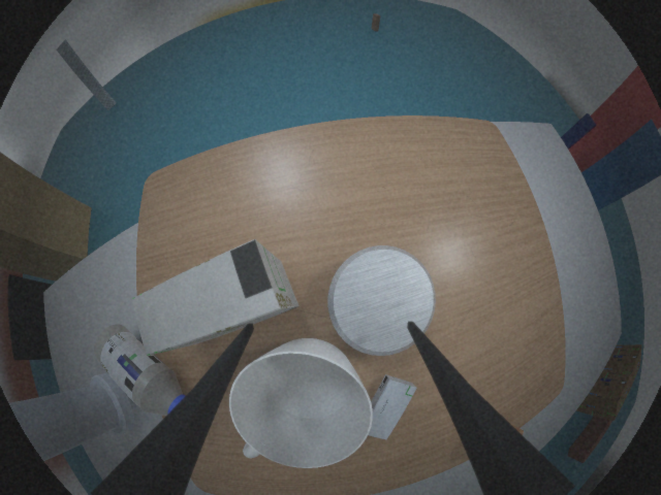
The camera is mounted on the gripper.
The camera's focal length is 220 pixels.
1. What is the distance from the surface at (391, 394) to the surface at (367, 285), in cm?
10.0 centimeters
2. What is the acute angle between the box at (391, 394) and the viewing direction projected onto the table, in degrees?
25°
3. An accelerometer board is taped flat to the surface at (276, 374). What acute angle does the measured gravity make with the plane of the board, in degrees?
90°
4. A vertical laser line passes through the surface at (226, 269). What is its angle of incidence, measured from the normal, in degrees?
0°
